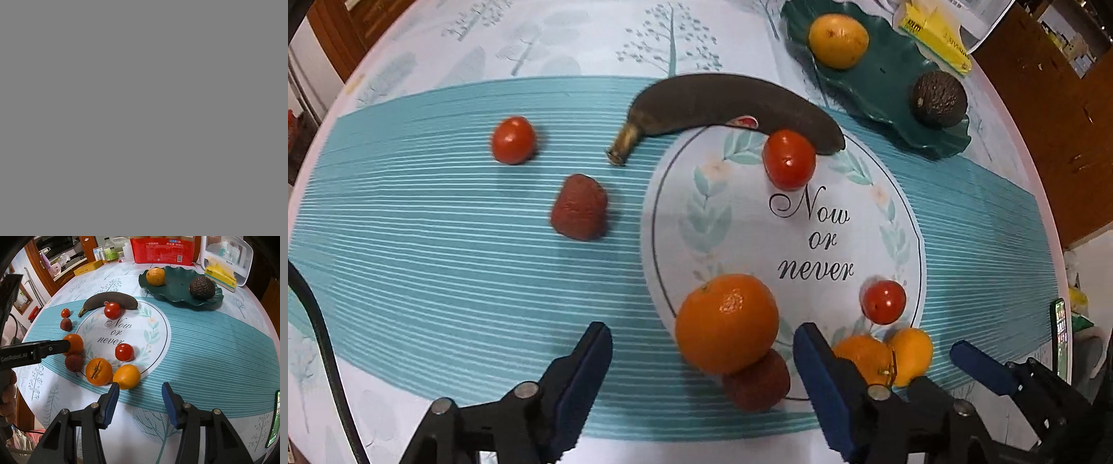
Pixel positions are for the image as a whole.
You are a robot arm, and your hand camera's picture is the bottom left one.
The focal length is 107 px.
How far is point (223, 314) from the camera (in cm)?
18.8
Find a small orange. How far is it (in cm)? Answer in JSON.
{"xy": [126, 376], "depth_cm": 12.7}
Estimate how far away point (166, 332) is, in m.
0.18
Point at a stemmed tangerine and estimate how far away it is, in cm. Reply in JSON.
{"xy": [99, 371], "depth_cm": 12.9}
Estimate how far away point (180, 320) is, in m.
0.19
